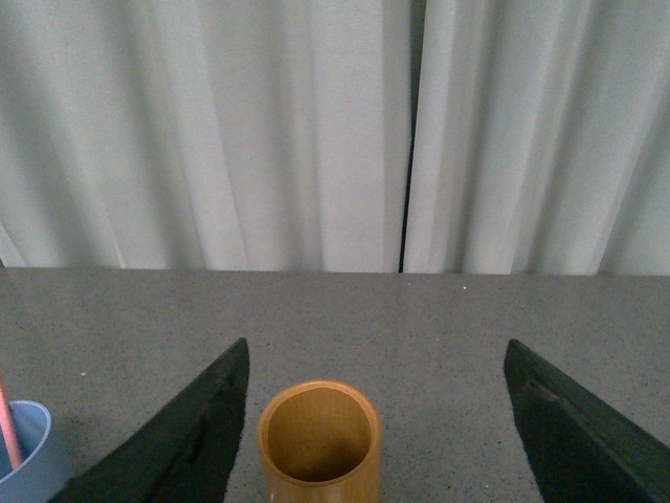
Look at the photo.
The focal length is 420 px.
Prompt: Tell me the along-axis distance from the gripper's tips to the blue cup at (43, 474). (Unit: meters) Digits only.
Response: 0.097

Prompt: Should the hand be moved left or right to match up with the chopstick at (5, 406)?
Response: left

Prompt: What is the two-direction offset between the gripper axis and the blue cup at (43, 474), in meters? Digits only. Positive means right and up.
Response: -0.212, -0.205

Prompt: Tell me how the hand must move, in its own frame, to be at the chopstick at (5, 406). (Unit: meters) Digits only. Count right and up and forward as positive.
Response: -0.250, -0.177, 0.131

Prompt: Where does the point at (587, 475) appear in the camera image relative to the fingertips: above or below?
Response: below

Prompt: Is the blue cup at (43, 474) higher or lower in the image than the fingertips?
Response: lower

